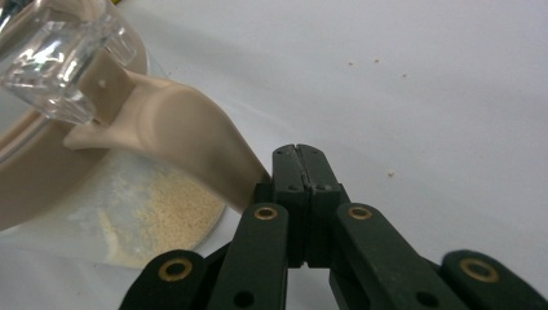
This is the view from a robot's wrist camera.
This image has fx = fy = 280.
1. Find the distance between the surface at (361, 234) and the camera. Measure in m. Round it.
0.06 metres
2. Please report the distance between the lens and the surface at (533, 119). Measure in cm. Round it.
13 centimetres
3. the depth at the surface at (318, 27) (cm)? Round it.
19 centimetres
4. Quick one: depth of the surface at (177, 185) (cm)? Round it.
15 centimetres
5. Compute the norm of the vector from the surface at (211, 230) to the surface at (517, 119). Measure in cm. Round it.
15 centimetres
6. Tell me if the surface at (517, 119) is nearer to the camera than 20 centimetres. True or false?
True
